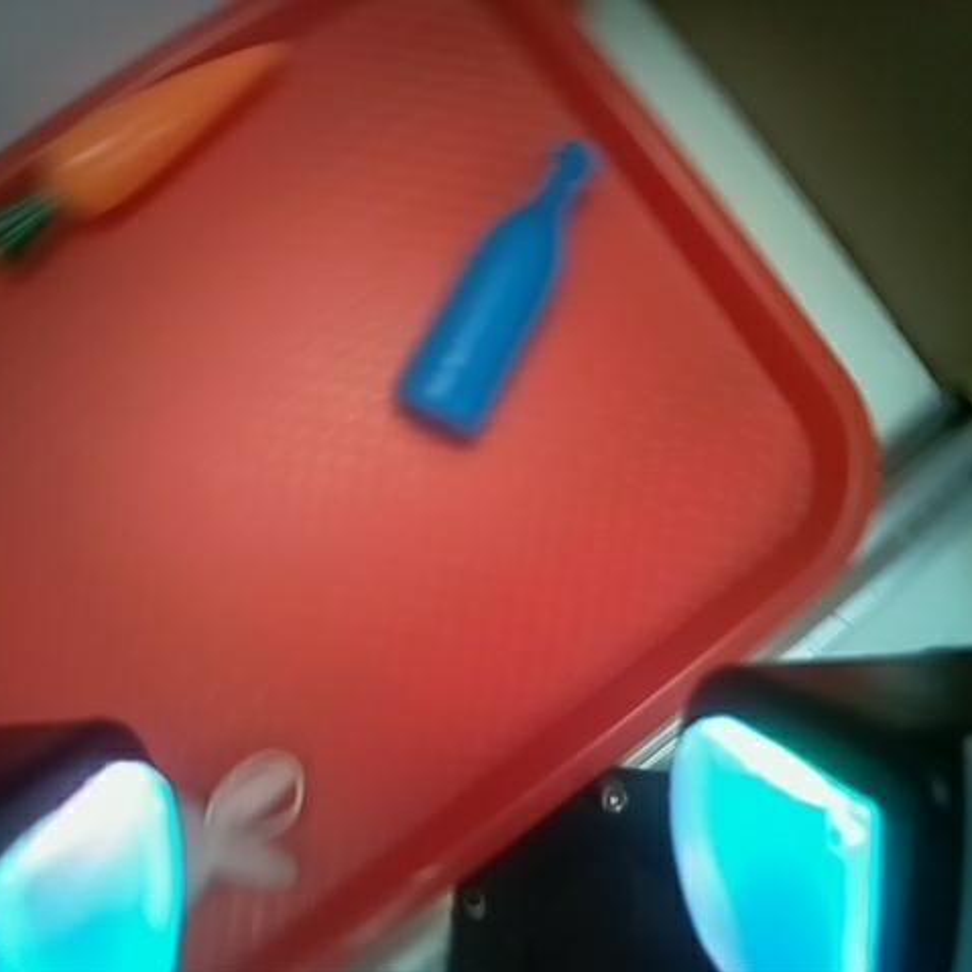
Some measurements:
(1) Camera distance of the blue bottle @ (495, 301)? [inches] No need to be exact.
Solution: 9 inches.
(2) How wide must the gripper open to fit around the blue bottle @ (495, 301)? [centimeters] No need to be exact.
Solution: 3 centimeters.
